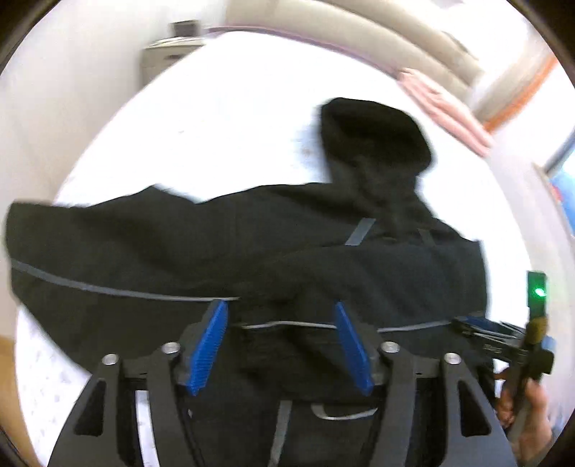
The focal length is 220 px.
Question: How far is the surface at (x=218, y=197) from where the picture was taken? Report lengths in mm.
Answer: 259 mm.

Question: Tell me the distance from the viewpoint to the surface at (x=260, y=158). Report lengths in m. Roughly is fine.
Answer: 0.33 m.

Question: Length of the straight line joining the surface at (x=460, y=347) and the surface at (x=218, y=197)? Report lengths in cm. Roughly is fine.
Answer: 42 cm.

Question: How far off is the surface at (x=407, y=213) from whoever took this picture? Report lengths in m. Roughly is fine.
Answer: 0.32 m.

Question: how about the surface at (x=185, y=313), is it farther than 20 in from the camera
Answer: No.

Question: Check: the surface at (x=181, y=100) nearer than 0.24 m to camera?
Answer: No.

